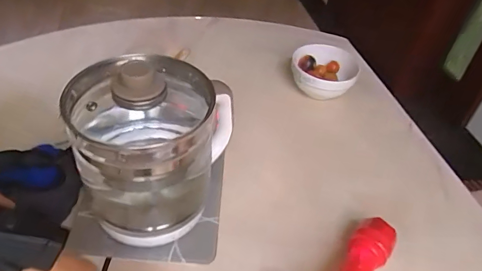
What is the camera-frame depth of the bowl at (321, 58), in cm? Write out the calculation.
Edge pixels: (291, 69), (360, 69)
Actual size parallel to the image plane ~ 13.5 cm
Size in pixels = 360 - 291 = 69 px
Focal length ~ 400 px
Depth = focal length * actual size / size in pixels = 400 * 13.5 / 69 = 78.3 cm
